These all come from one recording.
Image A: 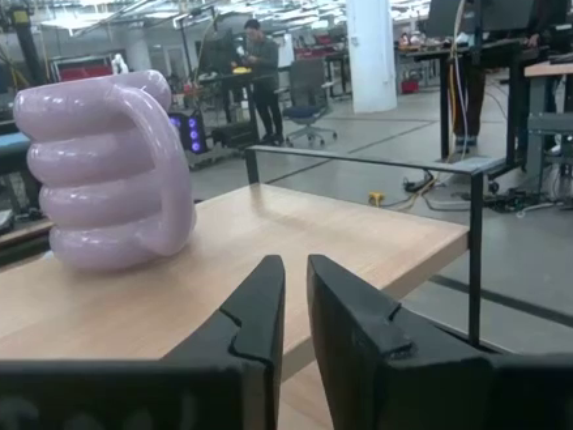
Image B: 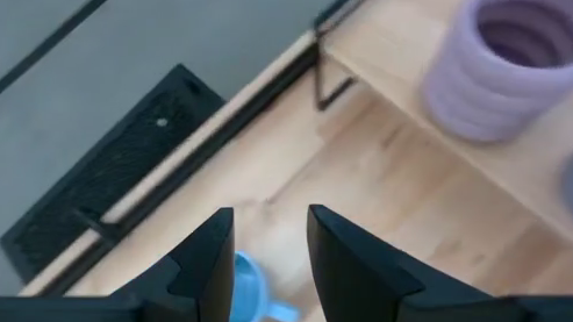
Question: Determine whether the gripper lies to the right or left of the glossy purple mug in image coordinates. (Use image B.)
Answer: Left.

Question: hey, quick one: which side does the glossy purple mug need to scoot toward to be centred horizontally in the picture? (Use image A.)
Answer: Right.

